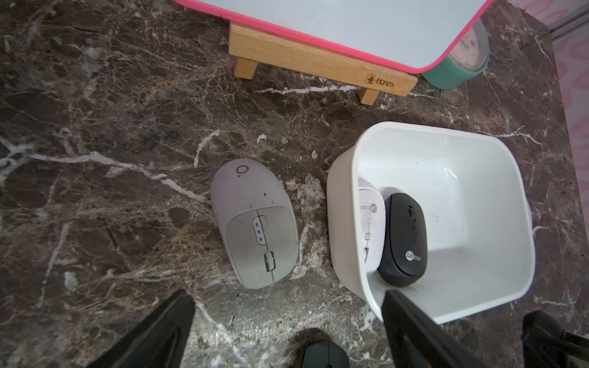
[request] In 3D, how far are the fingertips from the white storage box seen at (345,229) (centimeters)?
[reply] 9.2 centimetres.
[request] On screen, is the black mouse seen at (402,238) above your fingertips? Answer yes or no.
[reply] Yes.
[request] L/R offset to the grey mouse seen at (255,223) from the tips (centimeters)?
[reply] Left 2.5 centimetres.
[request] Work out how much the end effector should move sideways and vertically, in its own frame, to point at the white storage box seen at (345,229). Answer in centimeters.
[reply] Right 4.8 centimetres, down 2.2 centimetres.
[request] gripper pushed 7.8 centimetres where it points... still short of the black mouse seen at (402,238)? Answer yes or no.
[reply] Yes.
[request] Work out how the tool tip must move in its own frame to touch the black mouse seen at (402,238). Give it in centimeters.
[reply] Right 12.1 centimetres, down 5.8 centimetres, forward 10.6 centimetres.
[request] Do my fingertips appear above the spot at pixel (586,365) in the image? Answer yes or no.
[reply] Yes.
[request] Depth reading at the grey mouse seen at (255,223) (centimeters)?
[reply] 16.0 centimetres.
